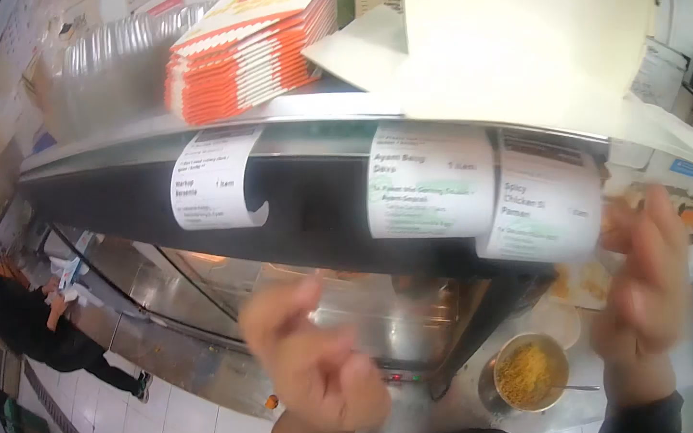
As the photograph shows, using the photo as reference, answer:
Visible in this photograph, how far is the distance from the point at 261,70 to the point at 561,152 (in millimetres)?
162

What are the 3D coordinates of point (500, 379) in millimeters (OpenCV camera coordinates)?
(336, 376, 534)

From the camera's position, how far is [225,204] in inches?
5.77

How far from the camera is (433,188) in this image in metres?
0.123

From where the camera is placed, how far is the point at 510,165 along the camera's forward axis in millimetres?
117

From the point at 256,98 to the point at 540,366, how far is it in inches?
28.64

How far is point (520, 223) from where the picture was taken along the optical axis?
115mm

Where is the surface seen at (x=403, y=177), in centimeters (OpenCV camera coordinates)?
(2.5, -1.7, 12.6)

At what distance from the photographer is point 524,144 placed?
0.407 feet

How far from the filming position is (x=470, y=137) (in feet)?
0.426

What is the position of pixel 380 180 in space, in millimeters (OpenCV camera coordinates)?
(15, -16, 129)

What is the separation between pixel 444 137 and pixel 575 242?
0.082 m

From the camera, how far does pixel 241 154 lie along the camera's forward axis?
14.6 cm

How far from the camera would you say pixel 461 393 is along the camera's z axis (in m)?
0.559

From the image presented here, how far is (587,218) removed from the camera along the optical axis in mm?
104

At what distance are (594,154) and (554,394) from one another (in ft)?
2.155
